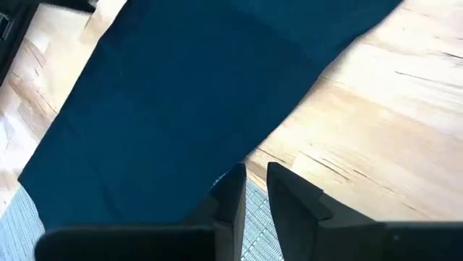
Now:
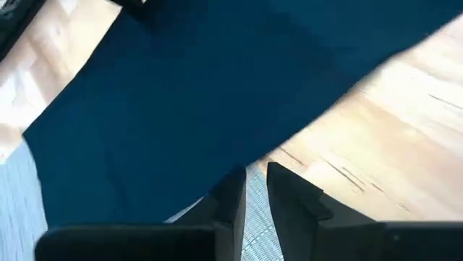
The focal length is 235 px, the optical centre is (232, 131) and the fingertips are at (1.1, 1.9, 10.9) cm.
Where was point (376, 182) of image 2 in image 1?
[359, 168]
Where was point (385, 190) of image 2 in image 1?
[368, 175]
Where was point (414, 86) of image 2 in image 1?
[379, 66]
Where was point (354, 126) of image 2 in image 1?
[328, 115]
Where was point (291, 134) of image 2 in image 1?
[269, 132]
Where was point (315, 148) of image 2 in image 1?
[293, 143]
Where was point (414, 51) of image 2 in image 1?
[376, 31]
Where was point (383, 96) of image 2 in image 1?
[351, 81]
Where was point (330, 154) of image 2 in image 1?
[309, 147]
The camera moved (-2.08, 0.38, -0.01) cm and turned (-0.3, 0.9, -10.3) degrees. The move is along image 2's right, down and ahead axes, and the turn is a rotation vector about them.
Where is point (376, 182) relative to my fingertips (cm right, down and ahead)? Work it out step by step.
Same point in image 1: (359, 168)
Lens distortion: small
With the camera's turn undone = (359, 168) rotated by (0.3, -0.9, 10.3) degrees = (346, 188)
Disparity in x = 346 - 376 = -30 px
Pixels from centre = 346 - 232 = 114 px
Depth = (focal length * move right - pixels from centre * move ahead) / disparity = (235 * (-2.08) - 114 * (-0.01)) / (-30) = (-488.8 - (-1.14)) / (-30) = -487.66 / (-30) = 16.3 cm
Right of the camera = (x - centre x) * depth / focal length = (376 - 232) * 16.3 / 235 = 10.0 cm
Down from the camera = (y - centre y) * depth / focal length = (182 - 131) * 16.3 / 235 = 3.5 cm
From the fingertips = (right, down, depth) - fingertips = (10.0, 3.5, 16.3) - (1.1, 1.9, 10.9) = (8.9, 1.6, 5.4) cm
Between the fingers? no
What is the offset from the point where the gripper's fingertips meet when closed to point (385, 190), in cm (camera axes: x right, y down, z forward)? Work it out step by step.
Same point in image 1: (368, 175)
Lens distortion: small
With the camera's turn undone = (368, 175) rotated by (0.3, -0.9, 10.3) degrees = (353, 196)
Disparity in x = 353 - 385 = -32 px
Pixels from centre = 353 - 232 = 121 px
Depth = (focal length * move right - pixels from centre * move ahead) / disparity = (235 * (-2.08) - 121 * (-0.01)) / (-32) = (-488.8 - (-1.21)) / (-32) = -487.59 / (-32) = 15.2 cm
Right of the camera = (x - centre x) * depth / focal length = (385 - 232) * 15.2 / 235 = 9.9 cm
Down from the camera = (y - centre y) * depth / focal length = (190 - 131) * 15.2 / 235 = 3.8 cm
From the fingertips = (right, down, depth) - fingertips = (9.9, 3.8, 15.2) - (1.1, 1.9, 10.9) = (8.8, 1.9, 4.3) cm
Between the fingers? no
